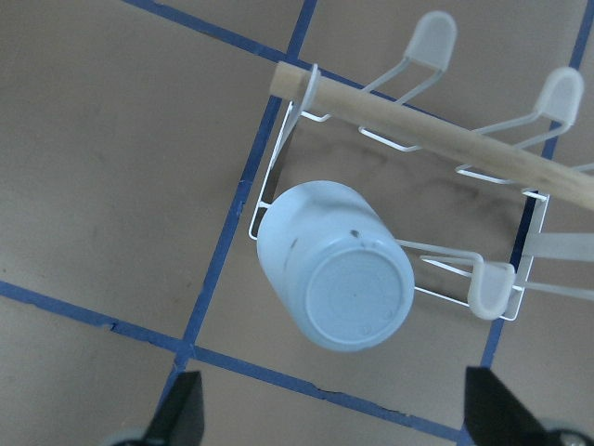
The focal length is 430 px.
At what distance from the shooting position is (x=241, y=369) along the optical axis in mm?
334

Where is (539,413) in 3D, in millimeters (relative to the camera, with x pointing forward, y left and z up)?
(360, -202, -160)

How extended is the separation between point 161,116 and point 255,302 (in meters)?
0.16

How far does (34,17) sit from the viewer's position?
0.32 m

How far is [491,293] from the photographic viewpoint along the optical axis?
197 millimetres

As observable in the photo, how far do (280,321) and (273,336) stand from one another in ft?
0.04

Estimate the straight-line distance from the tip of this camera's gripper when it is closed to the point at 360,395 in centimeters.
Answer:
20.4

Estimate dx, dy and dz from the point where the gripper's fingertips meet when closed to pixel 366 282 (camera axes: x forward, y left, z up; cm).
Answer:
(2.6, -1.7, 3.2)

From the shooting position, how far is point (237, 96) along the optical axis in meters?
0.34

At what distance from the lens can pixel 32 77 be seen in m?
0.32

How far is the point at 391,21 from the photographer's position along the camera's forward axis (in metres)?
0.36

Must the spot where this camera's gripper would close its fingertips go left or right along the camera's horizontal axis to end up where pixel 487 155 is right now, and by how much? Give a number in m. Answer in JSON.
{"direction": "right", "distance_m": 0.066}

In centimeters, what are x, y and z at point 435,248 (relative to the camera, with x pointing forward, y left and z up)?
(35.4, -11.2, -2.1)

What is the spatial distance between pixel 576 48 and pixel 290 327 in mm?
347

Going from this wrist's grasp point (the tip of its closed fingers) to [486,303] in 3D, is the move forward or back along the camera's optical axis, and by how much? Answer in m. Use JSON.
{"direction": "forward", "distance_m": 0.036}

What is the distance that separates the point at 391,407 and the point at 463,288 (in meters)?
0.11

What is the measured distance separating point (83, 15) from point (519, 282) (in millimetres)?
406

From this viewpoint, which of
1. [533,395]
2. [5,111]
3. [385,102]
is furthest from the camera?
[533,395]

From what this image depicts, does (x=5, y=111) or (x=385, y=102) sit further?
(x=5, y=111)

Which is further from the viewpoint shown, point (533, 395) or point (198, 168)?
point (533, 395)

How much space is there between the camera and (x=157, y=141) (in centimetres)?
33.1

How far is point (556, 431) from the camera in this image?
103 millimetres

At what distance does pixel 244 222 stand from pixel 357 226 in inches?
6.39

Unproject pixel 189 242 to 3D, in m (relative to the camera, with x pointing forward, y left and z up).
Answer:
(0.332, 0.084, -0.015)

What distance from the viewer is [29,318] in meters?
0.32

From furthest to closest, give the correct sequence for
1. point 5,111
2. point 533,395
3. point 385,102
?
point 533,395
point 5,111
point 385,102

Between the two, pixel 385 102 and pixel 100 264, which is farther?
pixel 100 264
